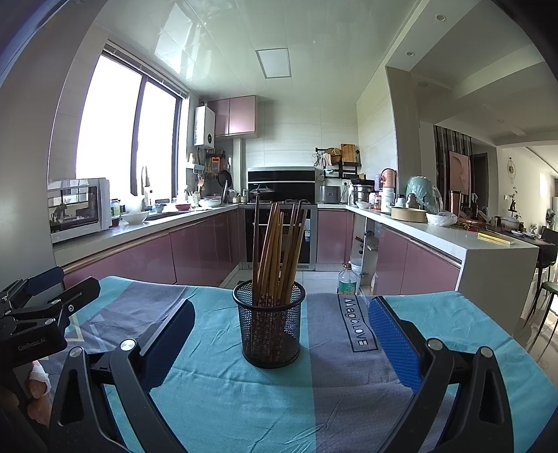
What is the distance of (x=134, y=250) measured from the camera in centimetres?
78.2

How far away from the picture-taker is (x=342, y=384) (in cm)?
19.9

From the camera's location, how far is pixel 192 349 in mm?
256

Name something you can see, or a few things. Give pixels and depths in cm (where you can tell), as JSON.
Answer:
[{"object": "black mesh cup", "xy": [269, 331]}, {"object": "blue-grey striped cloth", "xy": [244, 394], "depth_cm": 19.1}]

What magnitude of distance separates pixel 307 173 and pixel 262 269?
8.586 feet

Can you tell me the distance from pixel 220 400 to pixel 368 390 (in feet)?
0.537

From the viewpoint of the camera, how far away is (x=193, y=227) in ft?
4.547

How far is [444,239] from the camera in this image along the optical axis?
1.898ft

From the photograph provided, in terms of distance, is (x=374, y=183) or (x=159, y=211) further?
(x=374, y=183)

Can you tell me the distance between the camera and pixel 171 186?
2229 mm

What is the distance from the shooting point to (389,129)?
1.572 meters

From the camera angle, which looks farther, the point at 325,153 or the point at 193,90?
the point at 325,153

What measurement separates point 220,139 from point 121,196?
179.0 cm

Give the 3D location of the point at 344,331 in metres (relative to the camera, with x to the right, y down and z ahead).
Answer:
(0.099, 0.140, 0.301)

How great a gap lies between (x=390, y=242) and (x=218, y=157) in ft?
8.167

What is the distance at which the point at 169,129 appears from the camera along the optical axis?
6.466 feet

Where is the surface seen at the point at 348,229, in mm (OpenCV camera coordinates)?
(757, -130, 2299)

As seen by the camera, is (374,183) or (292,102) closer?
(374,183)
